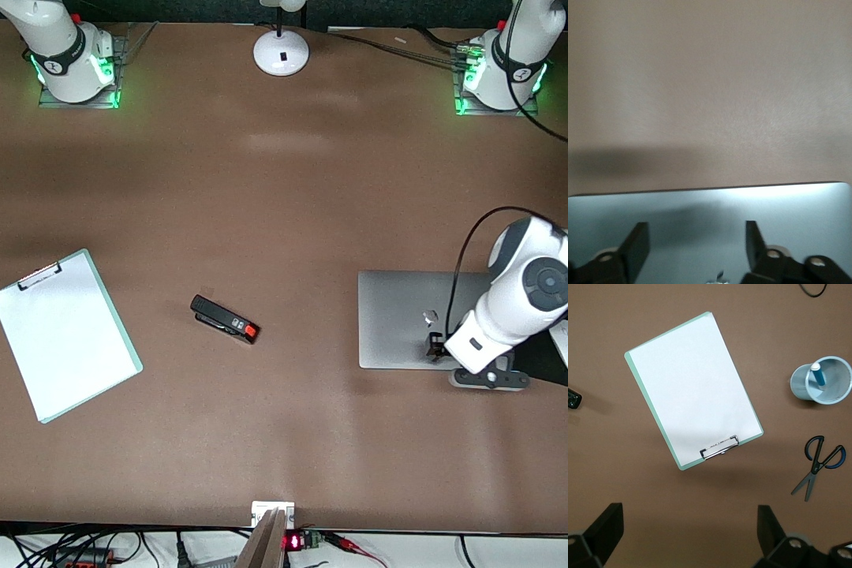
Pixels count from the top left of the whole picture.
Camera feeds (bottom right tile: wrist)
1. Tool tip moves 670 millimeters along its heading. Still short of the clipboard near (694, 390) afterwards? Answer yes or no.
no
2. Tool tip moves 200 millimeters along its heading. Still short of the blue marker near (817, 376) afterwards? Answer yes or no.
yes
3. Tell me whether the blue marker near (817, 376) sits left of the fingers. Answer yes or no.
no
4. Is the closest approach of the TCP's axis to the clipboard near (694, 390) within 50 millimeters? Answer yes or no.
no
